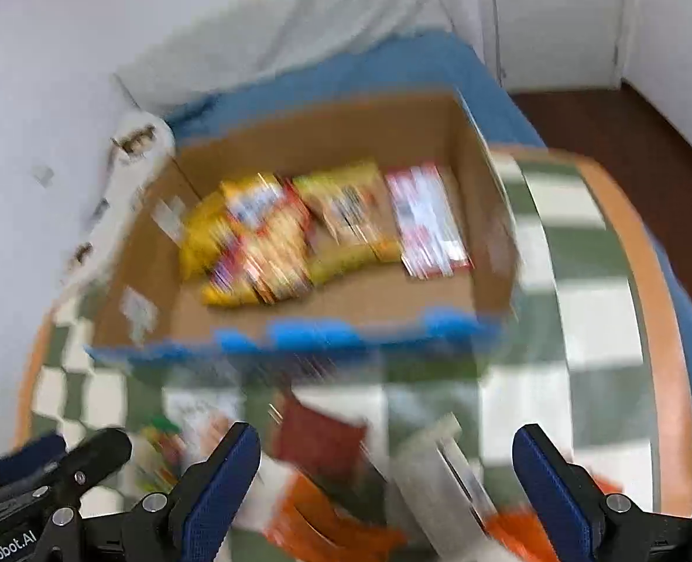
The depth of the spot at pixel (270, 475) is 28.4 cm.
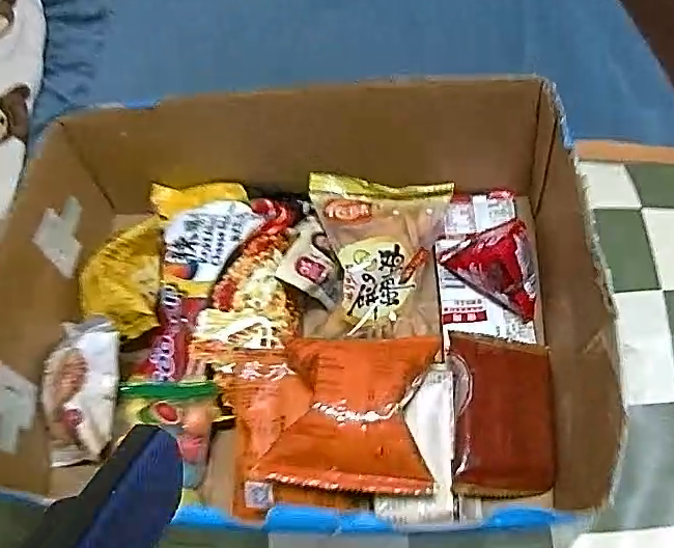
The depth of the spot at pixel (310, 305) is 38.1 cm.
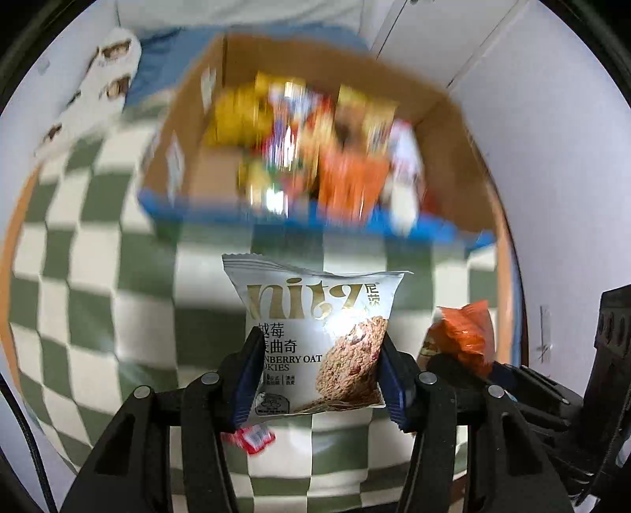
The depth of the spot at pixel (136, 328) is 19.3 cm.
